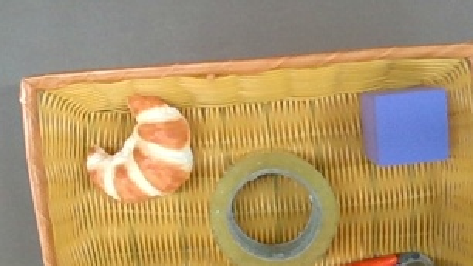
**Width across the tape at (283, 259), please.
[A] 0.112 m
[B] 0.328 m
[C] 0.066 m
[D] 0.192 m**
[A]

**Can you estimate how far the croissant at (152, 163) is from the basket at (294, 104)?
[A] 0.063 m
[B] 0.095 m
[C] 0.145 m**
[C]

